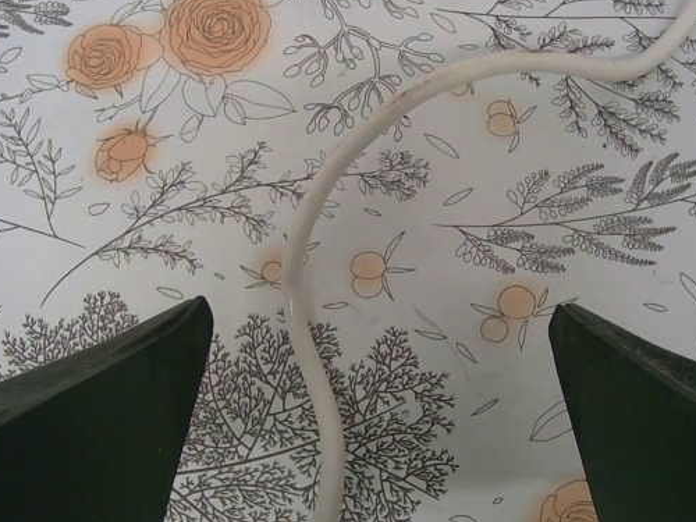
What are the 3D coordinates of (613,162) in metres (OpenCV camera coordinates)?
(0.088, -0.033, 0.175)

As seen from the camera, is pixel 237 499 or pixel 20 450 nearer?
pixel 20 450

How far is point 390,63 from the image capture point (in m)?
0.19

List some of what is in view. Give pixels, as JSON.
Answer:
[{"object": "white cord", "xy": [301, 333]}]

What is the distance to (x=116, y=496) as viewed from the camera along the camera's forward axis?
104mm

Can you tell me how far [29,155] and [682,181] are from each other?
0.723 feet

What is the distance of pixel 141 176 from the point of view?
188 millimetres

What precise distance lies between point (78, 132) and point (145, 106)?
0.03m

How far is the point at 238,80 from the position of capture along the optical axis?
7.59 inches

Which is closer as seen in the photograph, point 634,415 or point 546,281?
point 634,415

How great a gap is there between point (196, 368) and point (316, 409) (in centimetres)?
4.0

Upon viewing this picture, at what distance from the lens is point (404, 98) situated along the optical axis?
185 millimetres

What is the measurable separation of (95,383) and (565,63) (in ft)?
0.57

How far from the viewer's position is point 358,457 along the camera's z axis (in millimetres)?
163

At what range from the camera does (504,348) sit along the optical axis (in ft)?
0.54

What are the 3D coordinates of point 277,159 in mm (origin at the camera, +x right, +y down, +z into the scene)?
(-23, -34, 185)

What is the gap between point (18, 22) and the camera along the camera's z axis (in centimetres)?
20.5

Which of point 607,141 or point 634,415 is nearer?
point 634,415
